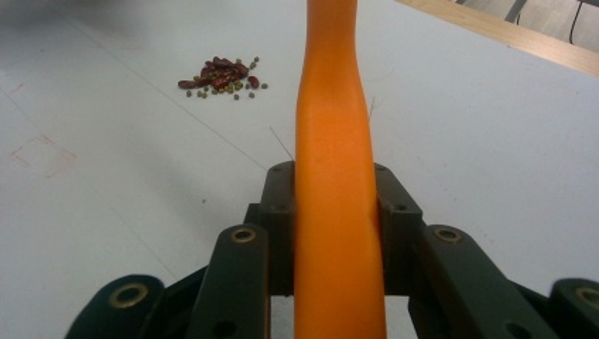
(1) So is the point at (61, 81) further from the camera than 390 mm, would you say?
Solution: No.
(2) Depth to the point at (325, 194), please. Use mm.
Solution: 86
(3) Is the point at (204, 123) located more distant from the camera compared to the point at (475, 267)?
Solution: Yes.
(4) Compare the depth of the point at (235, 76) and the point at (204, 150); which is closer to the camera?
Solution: point at (204, 150)
